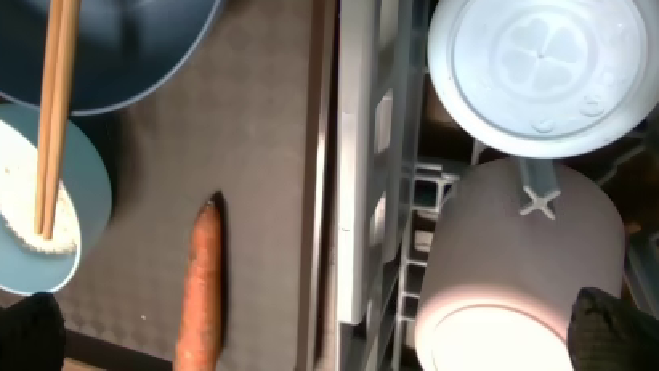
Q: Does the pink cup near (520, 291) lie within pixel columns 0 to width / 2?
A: no
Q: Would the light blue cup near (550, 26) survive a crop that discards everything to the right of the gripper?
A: no
